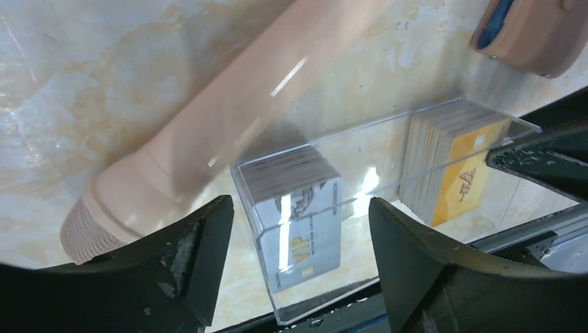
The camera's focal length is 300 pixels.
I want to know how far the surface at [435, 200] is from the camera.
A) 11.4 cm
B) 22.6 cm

B

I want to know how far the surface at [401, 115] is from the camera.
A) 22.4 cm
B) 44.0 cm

A

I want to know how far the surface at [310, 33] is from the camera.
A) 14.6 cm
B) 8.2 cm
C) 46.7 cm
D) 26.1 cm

A

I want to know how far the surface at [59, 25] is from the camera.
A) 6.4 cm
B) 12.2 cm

B

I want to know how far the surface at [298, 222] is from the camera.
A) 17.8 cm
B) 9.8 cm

A

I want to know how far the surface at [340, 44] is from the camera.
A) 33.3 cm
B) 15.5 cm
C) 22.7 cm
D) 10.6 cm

B

